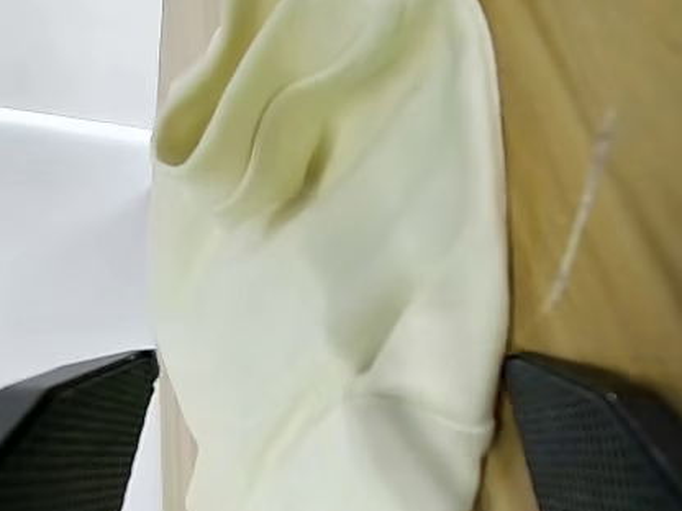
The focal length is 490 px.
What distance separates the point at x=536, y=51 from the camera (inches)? 4.1 inches
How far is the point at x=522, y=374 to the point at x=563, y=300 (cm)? 1.9 centimeters
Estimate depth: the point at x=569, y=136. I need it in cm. 9.7 centimeters
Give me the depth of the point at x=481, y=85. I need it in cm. 11.0 centimeters
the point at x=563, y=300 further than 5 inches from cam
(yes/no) no
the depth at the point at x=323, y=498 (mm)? 147 millimeters
